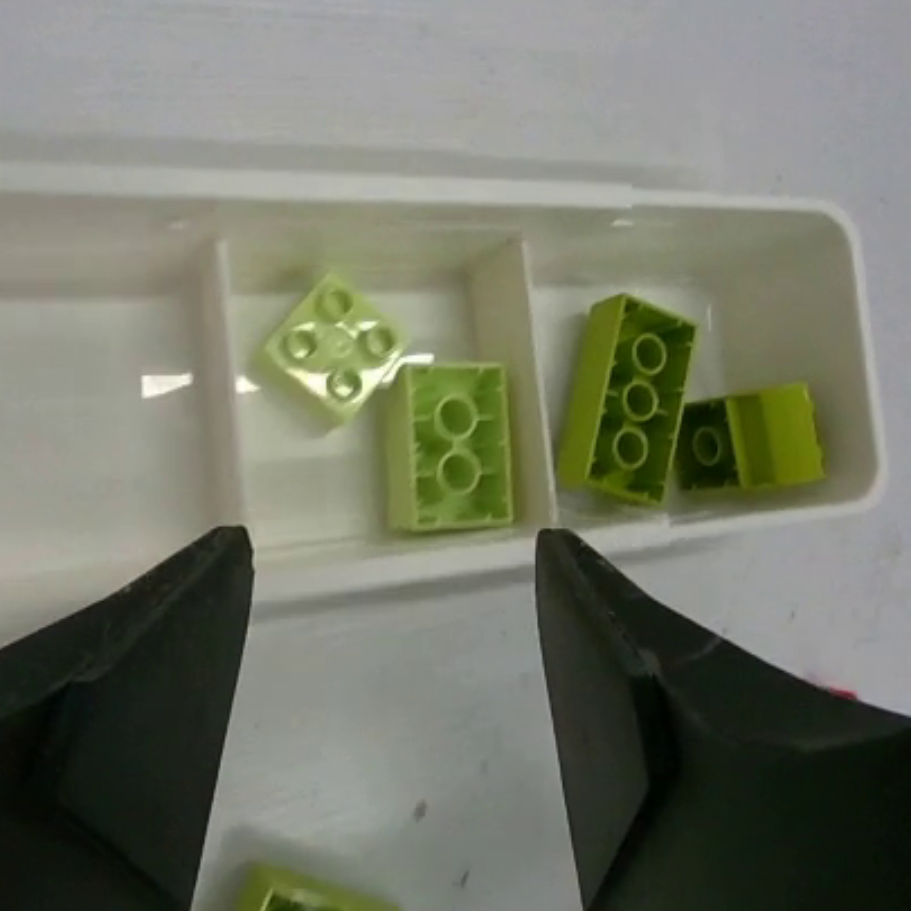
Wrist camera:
Dragging the white container tray at (x=25, y=406) to the right in the image: away from the centre or toward the centre? Toward the centre
Turn this photo upside down. Is the gripper then to the left or right of the lime-green lego at (x=630, y=372)? Right
If I pad the canvas so the green brick at (x=745, y=439) ends up centred, which side needs the extra padding, right or left? Right
Would denying that the lime-green lego at (x=630, y=372) is to the right of the green lego at (x=446, y=426) be a mistake? Yes
